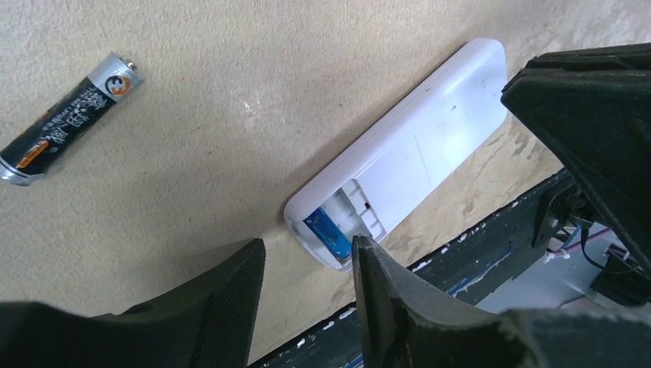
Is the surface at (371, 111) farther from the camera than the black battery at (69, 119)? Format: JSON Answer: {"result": true}
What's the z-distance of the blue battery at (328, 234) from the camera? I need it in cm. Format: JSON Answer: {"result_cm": 15.2}
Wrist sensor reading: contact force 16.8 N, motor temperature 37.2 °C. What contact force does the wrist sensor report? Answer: The reported contact force is 16.8 N.
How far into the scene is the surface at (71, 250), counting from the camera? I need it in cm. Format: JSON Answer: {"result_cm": 10.7}
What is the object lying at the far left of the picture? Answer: A cylindrical battery
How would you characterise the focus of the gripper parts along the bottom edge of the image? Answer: Slightly blurred
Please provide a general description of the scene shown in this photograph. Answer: A white plastic device with an open compartment lies on a beige surface, and a blue battery is visible inside the compartment. A separate dark battery with orange and silver markings rests to the left. Black gripper parts intrude from the bottom and right edges, and cables are visible beyond the edge of the surface.
